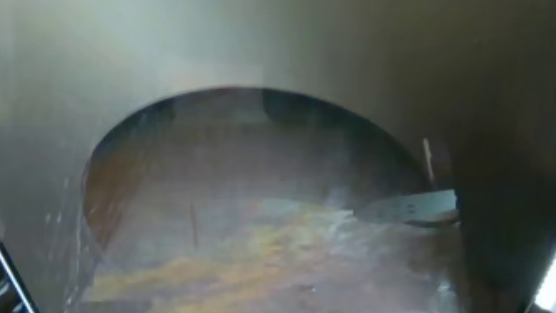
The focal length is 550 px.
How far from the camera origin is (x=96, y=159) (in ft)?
0.235

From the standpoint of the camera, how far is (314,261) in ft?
0.259

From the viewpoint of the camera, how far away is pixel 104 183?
7.3 cm

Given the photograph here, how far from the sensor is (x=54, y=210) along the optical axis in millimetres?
76

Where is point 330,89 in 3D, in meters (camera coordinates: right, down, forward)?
(0.006, -0.008, 0.066)

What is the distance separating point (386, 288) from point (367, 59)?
0.035 metres

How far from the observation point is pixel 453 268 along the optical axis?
7.8 centimetres

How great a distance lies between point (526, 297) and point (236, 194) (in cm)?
4.5

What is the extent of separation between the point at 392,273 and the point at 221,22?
43 millimetres

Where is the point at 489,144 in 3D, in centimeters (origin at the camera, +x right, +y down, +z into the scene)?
(2.7, -0.2, 6.9)

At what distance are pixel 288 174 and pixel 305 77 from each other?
14 mm

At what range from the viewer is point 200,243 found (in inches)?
3.06

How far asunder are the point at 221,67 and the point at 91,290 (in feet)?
0.133

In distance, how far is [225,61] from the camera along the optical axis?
0.065 m

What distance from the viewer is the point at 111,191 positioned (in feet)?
0.243

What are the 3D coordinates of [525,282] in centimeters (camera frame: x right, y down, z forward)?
(3.5, 1.8, 7.9)

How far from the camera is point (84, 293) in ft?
0.268
